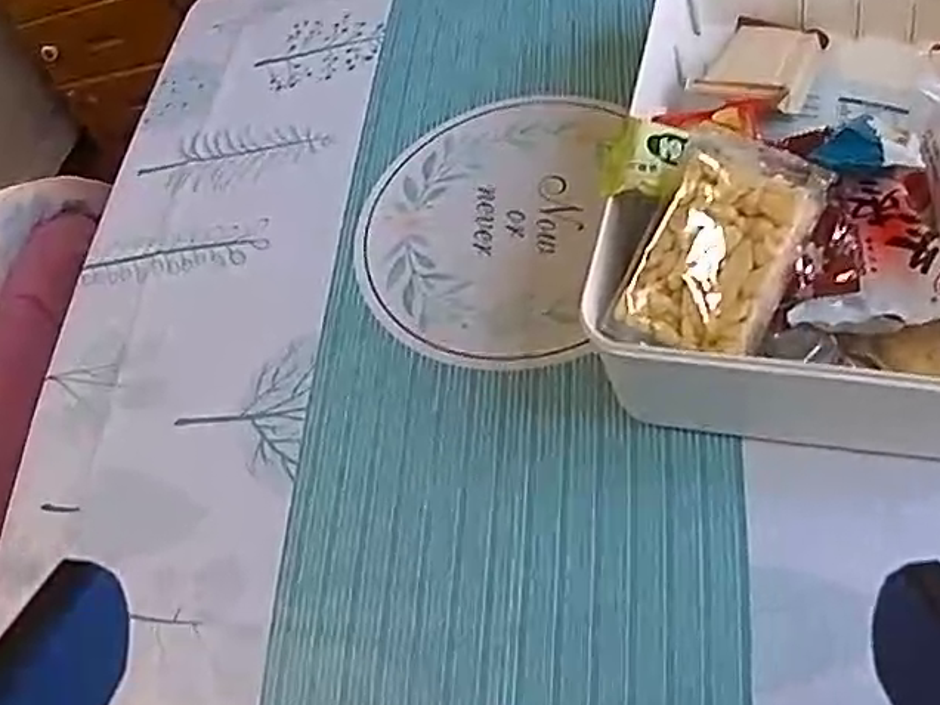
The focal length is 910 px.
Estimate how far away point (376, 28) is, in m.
0.685
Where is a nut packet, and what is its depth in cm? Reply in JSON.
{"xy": [714, 265], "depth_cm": 38.0}
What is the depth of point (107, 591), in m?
0.113
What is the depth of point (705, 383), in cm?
38.5
